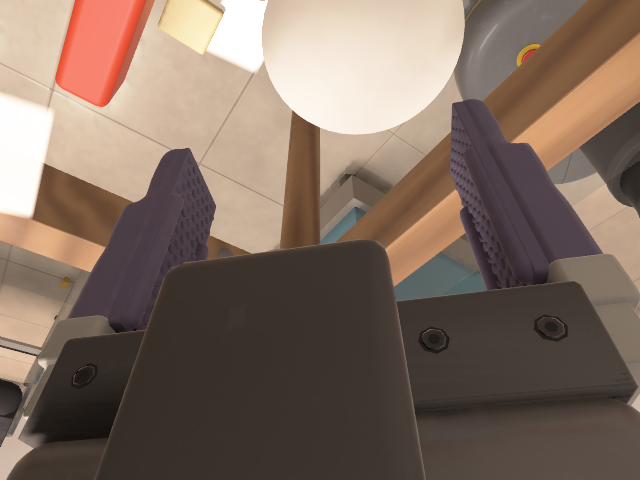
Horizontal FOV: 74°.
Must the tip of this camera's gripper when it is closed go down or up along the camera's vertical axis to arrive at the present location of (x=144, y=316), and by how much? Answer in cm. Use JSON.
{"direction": "down", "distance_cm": 4.9}

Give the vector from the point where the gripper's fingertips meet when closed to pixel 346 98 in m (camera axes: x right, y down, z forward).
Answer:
(0.012, -0.040, 0.055)

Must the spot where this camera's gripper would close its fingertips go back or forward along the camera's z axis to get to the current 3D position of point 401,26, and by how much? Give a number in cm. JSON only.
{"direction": "forward", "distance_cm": 3.0}

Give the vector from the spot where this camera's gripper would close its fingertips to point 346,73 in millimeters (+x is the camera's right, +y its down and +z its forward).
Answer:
(11, -49, 45)

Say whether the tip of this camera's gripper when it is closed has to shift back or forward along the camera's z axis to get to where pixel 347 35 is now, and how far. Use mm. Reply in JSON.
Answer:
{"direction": "forward", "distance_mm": 33}

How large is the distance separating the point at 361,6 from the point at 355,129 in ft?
0.193

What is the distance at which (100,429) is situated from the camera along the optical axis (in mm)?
68

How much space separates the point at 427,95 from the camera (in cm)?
20.9

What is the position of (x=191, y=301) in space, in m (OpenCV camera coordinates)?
(-0.016, 0.008, 0.054)

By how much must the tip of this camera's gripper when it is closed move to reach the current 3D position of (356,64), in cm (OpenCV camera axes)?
(1.6, -5.2, 4.2)

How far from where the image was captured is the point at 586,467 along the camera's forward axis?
0.169ft

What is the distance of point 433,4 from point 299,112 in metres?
0.077

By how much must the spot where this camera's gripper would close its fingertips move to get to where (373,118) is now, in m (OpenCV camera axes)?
(0.026, -0.033, 0.062)

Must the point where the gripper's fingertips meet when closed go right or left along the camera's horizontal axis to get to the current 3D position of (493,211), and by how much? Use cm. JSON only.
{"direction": "right", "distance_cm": 4.1}

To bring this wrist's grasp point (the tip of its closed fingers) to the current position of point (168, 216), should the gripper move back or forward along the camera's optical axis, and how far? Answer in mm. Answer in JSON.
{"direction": "back", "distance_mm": 31}

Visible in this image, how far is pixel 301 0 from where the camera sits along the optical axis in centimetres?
17.9

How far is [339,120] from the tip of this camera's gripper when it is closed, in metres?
0.071

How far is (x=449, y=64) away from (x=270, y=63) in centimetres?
8.3

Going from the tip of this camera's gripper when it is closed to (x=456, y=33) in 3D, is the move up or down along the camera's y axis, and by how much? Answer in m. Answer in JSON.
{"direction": "up", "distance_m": 0.062}

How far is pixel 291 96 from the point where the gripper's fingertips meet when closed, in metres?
0.069
